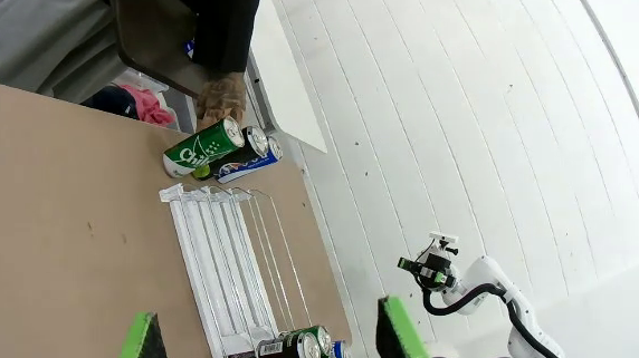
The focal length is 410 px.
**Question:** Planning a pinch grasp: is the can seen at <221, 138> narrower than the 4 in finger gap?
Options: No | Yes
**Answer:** Yes

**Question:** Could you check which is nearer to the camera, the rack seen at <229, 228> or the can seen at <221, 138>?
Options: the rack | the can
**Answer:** the can

